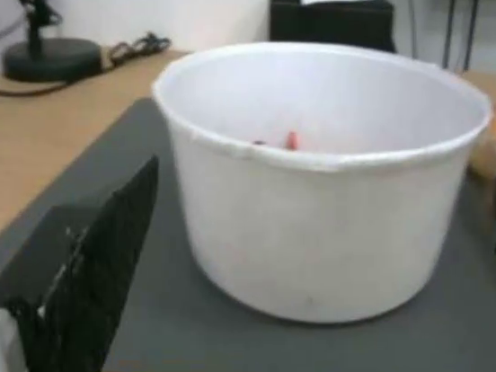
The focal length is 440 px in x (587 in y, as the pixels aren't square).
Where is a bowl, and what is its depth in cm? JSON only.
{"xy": [323, 185], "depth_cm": 21.7}
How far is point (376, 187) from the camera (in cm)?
22.2
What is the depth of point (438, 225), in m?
0.271
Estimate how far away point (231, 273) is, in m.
0.265
